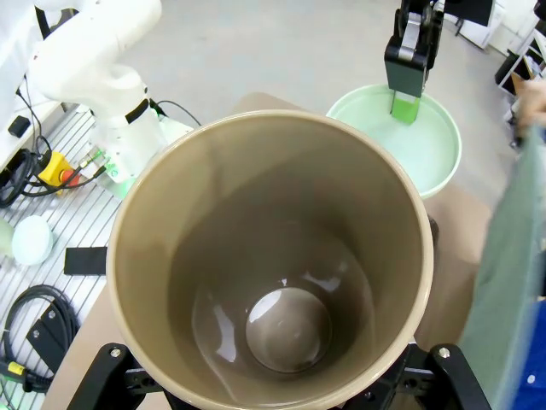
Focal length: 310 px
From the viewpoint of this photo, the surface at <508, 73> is 2.16 m away.
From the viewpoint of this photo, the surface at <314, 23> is 2.24 m away.
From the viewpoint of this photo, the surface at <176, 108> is 1.69 m away.
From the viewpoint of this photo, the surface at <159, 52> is 1.92 m away.
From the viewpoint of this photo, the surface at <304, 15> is 2.29 m away.
